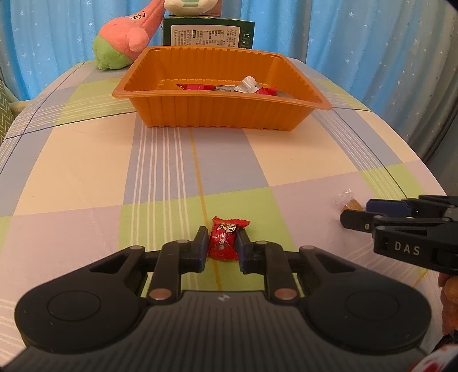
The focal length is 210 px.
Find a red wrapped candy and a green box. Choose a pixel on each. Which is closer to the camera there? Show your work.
Red wrapped candy: pixel (225, 242), depth ≈ 15.0 cm
Green box: pixel (207, 31), depth ≈ 37.3 cm
Comparison: 15.0 < 37.3
Closer to the camera: red wrapped candy
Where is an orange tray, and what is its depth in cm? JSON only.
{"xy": [223, 114], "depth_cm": 25.6}
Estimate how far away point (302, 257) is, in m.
0.088
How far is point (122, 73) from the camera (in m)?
0.408
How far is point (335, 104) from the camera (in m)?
0.399
